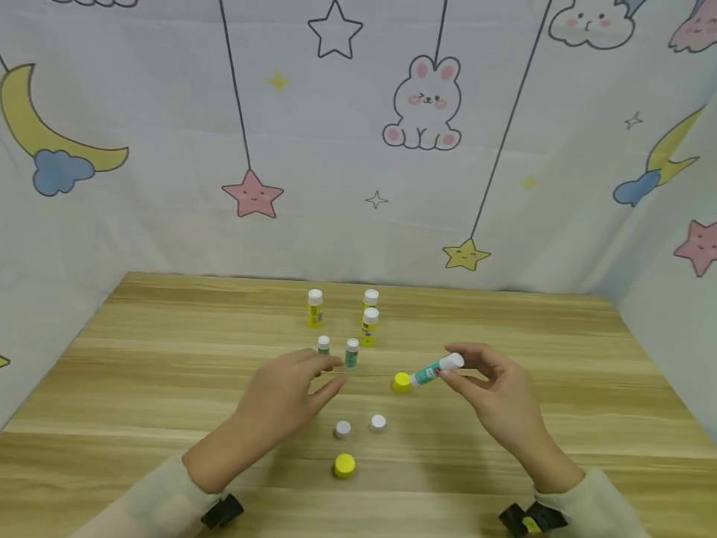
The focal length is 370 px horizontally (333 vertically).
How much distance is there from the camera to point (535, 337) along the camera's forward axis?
2.192ft

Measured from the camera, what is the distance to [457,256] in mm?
716

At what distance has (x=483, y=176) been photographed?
593mm

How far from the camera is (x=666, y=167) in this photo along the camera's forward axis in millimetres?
622

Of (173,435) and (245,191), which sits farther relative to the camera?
(245,191)

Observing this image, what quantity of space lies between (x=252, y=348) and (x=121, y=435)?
209 mm

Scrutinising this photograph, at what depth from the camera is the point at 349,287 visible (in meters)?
0.766

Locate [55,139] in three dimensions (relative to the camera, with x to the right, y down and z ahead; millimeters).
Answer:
(-452, -214, 537)

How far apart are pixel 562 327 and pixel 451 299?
20.9cm

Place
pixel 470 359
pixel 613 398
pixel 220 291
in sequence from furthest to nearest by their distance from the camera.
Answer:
pixel 220 291
pixel 613 398
pixel 470 359

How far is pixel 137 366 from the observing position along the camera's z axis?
55.6 cm

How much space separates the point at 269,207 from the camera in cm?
65.6

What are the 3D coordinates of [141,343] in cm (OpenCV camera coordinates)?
(-35.1, 13.3, 58.5)

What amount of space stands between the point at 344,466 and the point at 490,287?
48.3cm

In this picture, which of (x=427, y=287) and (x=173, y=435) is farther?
(x=427, y=287)

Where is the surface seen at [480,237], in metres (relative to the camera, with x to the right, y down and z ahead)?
(0.222, -0.065, 0.674)

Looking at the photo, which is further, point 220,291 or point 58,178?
point 220,291

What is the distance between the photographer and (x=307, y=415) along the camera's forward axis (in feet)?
1.283

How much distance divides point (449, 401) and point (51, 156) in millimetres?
734

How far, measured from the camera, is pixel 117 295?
2.233ft

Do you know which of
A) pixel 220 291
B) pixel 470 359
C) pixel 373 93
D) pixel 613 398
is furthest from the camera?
pixel 220 291

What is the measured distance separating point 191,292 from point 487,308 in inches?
22.52

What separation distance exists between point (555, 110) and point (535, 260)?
30.3 centimetres
